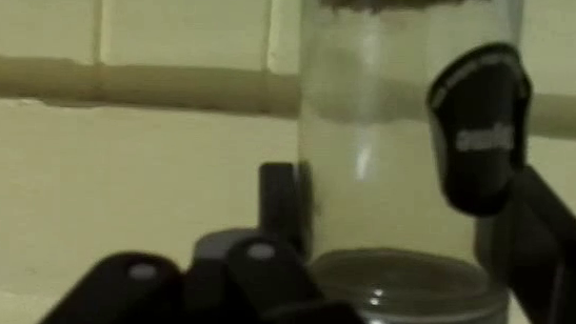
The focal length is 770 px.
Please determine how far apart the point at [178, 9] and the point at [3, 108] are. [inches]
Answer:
Best guess: 3.7 inches.
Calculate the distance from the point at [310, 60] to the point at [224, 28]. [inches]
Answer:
Roughly 8.6 inches.
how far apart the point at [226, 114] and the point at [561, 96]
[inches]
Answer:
Approximately 6.8 inches.
